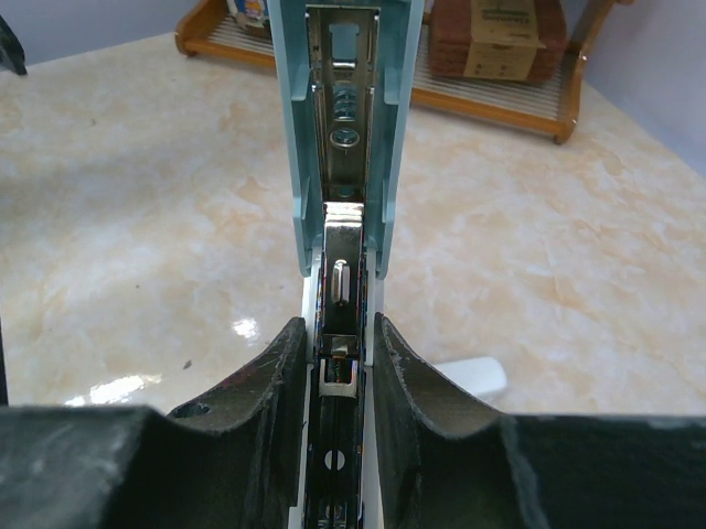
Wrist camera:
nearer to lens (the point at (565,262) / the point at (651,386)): the point at (651,386)
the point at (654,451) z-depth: 3.3 centimeters
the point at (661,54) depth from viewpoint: 48.8 centimeters
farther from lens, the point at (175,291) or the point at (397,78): the point at (175,291)
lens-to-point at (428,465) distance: 5.2 centimeters
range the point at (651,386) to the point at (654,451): 39.7 centimeters
